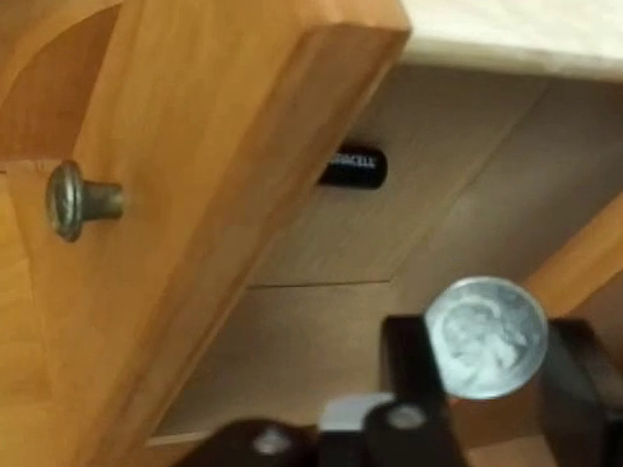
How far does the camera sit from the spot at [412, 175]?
about 13.0 inches
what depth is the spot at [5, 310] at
about 18.0 inches
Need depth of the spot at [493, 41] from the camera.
about 7.6 inches
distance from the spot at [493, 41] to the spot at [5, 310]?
about 13.1 inches
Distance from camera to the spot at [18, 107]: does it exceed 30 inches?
no
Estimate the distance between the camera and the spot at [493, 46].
about 7.6 inches
